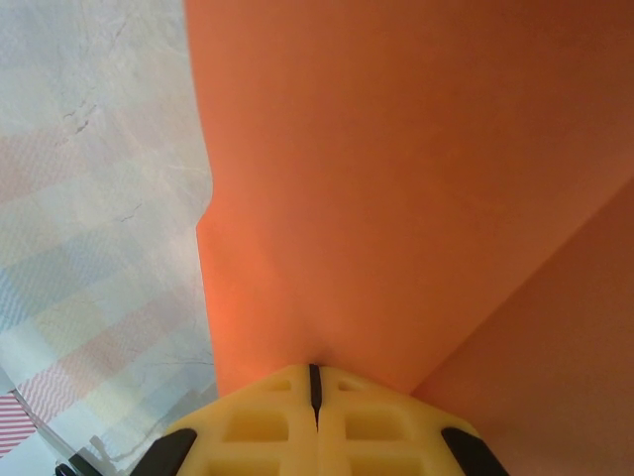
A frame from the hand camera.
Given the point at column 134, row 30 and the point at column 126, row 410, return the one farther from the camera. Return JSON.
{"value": "point at column 126, row 410"}
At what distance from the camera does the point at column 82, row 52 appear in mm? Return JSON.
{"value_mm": 90}
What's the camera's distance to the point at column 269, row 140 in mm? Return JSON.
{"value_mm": 69}
